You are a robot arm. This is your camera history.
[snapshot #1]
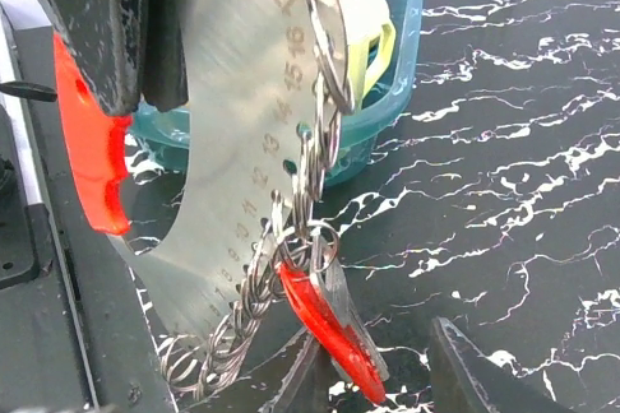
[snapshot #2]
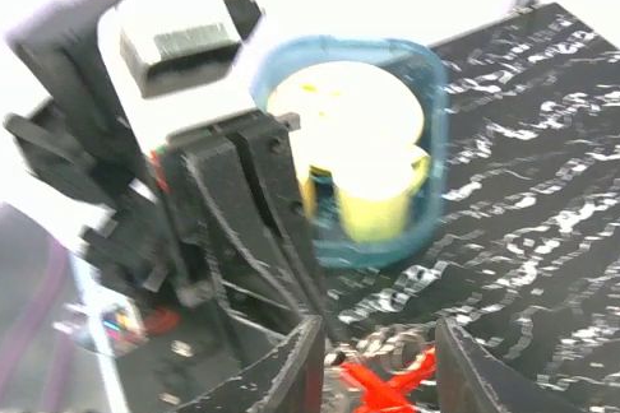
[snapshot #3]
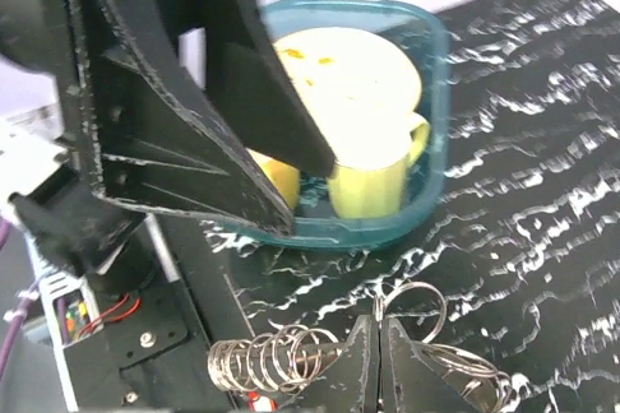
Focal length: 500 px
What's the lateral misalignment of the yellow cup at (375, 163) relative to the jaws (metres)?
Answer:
0.006 metres left
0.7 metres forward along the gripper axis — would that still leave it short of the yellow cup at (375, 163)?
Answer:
nope
